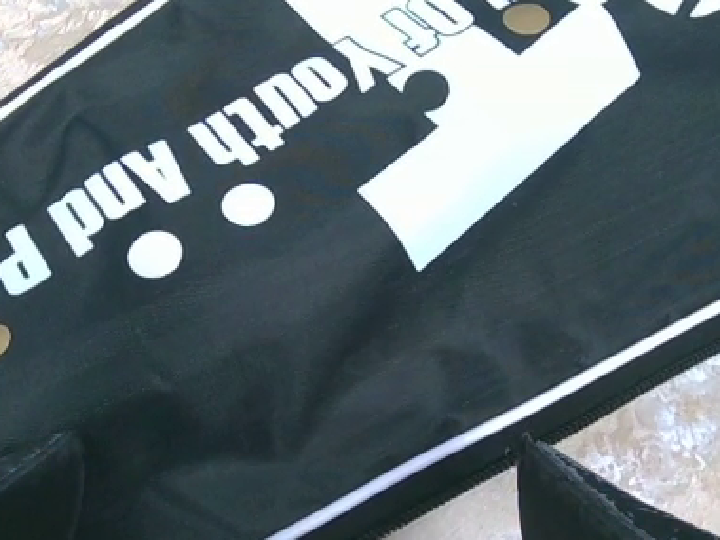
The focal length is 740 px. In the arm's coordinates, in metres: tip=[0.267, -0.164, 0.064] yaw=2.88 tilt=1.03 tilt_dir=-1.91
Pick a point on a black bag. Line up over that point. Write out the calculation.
Black bag: pixel (289, 352)
Going straight down, the gripper lands at: (293, 459)
Offset right in the picture: about -0.001 m
Offset up in the picture: about 0.023 m
Picture right, in the arm's axes = (cos(yaw), sin(yaw)) = (cos(2.88), sin(2.88)) = (-0.966, 0.259)
Picture up, in the arm's axes = (-sin(yaw), cos(yaw)) = (-0.259, -0.966)
Move = offset right * picture right + offset up * picture up = -0.001 * (-0.966, 0.259) + 0.023 * (-0.259, -0.966) = (-0.005, -0.022) m
Goal = tip + move = (0.267, -0.164) + (-0.005, -0.022) = (0.262, -0.186) m
Length of the move = sqrt((-0.005)^2 + (-0.022)^2) = 0.023 m
Lined up already (within 0.02 m)? 0.023 >= 0.02, so no
